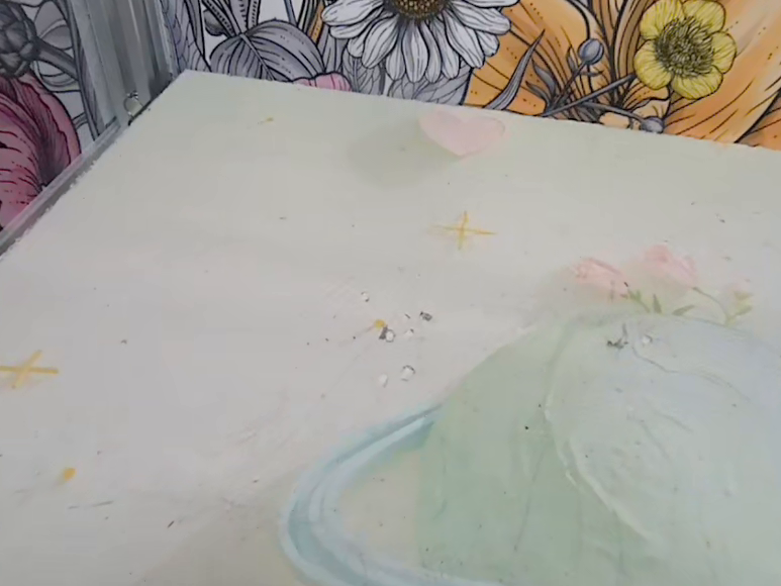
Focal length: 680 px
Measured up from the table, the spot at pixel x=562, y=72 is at 18 mm.
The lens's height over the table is 204 mm.
